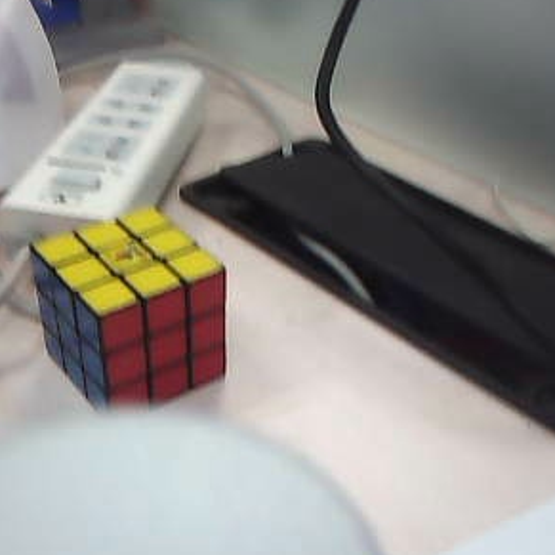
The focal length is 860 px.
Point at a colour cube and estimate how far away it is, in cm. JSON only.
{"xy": [132, 292], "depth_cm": 32.4}
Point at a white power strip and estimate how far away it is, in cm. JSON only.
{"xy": [111, 166], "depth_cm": 42.9}
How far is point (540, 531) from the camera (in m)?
0.32
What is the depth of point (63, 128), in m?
0.48
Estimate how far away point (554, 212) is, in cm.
48.8
